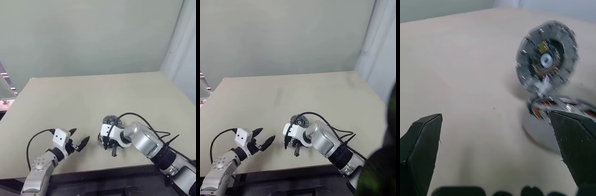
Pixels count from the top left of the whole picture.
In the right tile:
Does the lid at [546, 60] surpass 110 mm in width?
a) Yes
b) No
b)
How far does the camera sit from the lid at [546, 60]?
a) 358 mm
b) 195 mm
b)
